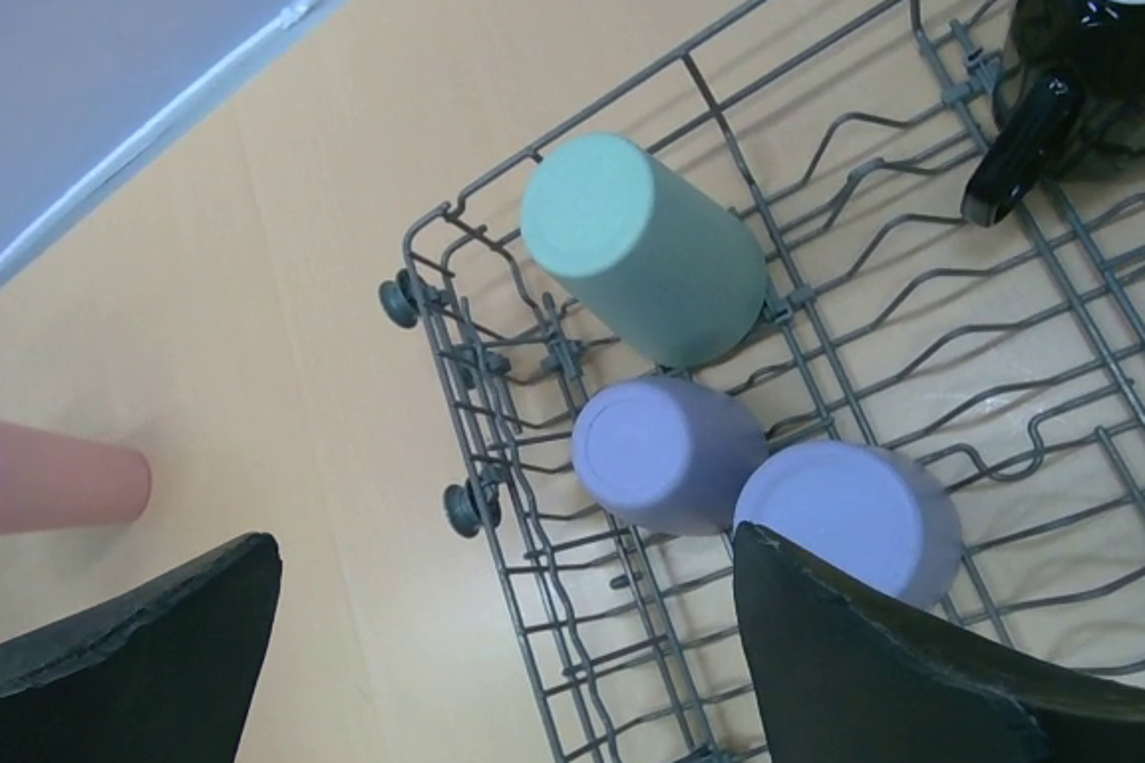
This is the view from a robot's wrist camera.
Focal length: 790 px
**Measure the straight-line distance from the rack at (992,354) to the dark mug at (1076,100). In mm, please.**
Roughly 116 millimeters.

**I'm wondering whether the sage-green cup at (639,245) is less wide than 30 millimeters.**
No.

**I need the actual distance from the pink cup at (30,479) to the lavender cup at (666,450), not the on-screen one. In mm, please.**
Roughly 464 millimeters.

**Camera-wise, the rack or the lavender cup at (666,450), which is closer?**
The lavender cup.

